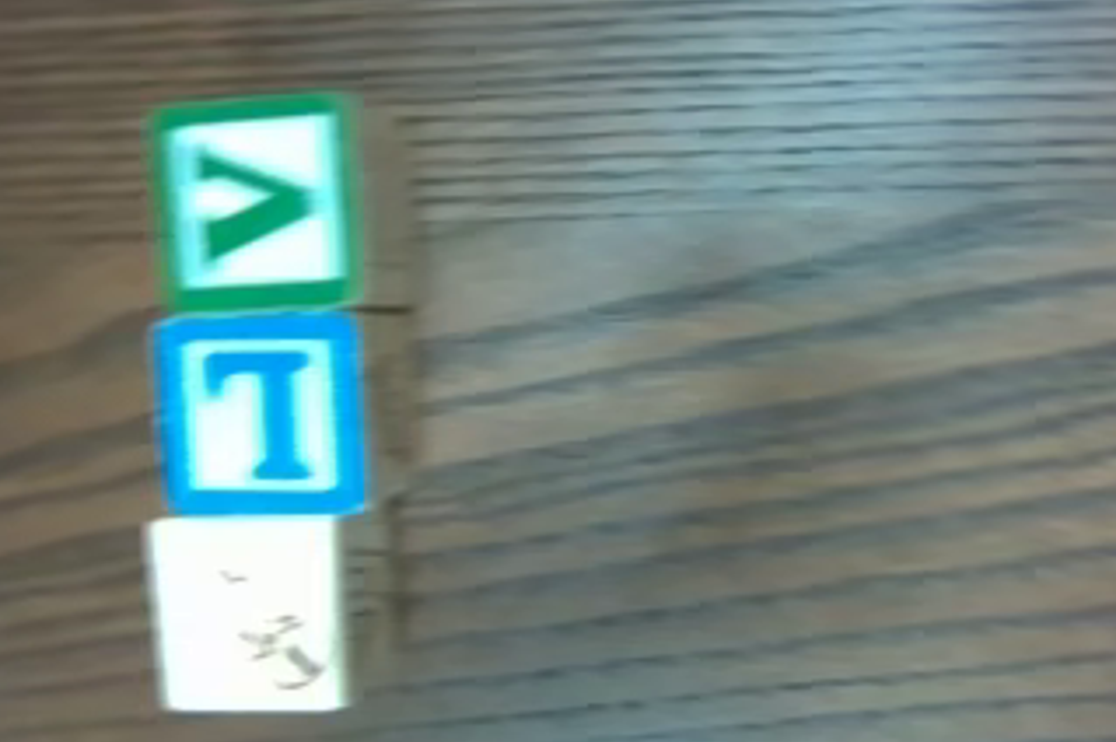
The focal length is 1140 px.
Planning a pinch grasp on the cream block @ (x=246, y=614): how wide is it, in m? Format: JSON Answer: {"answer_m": 0.030}
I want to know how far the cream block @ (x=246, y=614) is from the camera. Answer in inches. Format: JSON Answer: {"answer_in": 6.8}
